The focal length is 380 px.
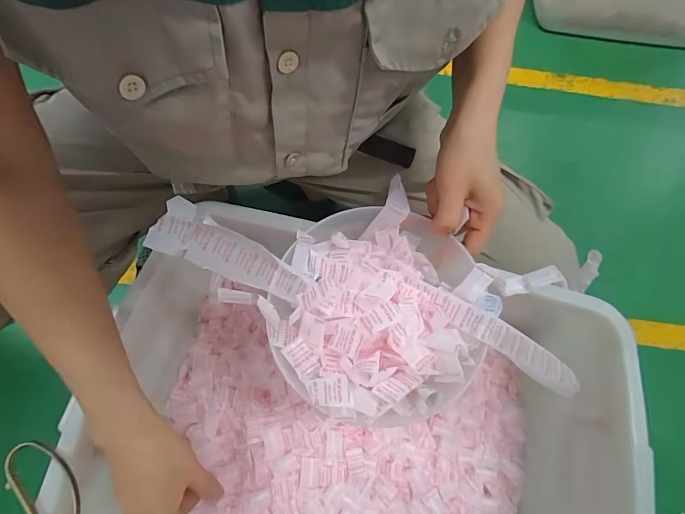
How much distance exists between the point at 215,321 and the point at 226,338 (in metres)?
0.03

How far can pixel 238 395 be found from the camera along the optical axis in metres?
0.45

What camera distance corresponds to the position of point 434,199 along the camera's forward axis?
1.154 ft

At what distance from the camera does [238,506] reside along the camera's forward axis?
0.41 m

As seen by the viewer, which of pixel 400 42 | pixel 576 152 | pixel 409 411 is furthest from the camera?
pixel 576 152

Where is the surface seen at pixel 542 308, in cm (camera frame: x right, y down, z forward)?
(25.1, 6.5, 47.3)

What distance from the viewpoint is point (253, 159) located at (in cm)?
34.0

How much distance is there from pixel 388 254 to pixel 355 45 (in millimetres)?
176

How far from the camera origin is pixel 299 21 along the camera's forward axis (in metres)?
0.23

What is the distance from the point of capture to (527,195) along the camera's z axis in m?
0.49

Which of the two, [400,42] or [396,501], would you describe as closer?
[400,42]

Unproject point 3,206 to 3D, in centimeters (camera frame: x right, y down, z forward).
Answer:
(-22.7, -3.3, 25.0)

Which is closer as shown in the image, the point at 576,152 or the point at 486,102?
the point at 486,102

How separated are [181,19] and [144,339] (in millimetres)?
309

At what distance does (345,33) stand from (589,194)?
1.47m

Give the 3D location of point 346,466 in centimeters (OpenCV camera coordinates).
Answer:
(0.5, 23.0, 40.6)

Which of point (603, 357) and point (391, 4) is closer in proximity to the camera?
point (391, 4)

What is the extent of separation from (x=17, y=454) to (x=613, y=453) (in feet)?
1.81

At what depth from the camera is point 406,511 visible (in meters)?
0.43

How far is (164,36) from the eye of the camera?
0.704ft

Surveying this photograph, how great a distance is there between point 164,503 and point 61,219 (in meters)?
0.25

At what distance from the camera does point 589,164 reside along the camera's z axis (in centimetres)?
134.2

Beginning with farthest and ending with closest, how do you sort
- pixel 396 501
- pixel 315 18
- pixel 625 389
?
pixel 396 501 > pixel 625 389 > pixel 315 18
